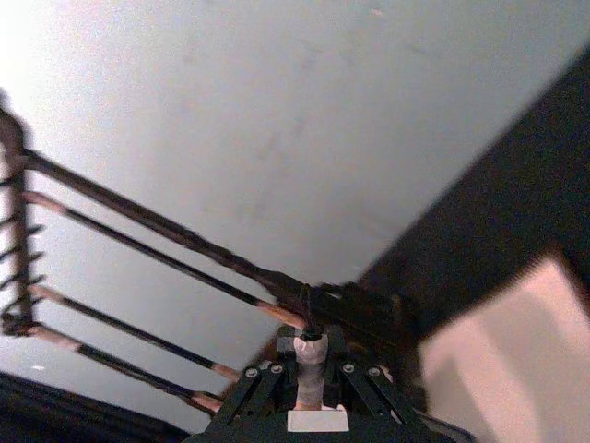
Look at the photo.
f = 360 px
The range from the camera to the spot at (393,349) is 279 mm.
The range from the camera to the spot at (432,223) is 367 mm.
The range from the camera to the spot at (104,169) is 443 mm.
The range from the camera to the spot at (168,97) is 367 mm.
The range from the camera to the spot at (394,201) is 399 mm.
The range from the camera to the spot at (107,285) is 609 mm.
